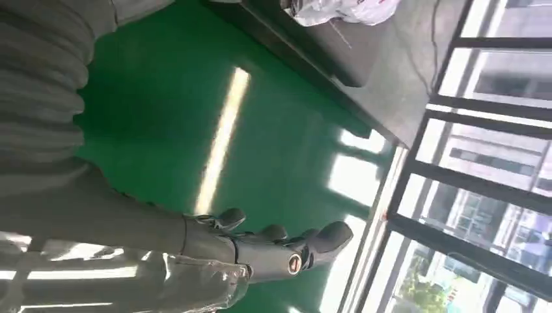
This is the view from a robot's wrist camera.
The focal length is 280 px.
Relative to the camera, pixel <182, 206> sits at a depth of 293 millimeters.
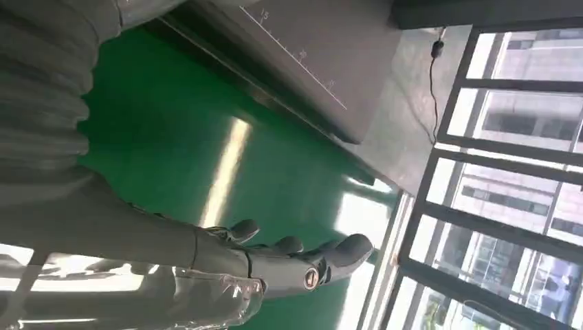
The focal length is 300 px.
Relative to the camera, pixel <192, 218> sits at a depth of 298 millimeters.
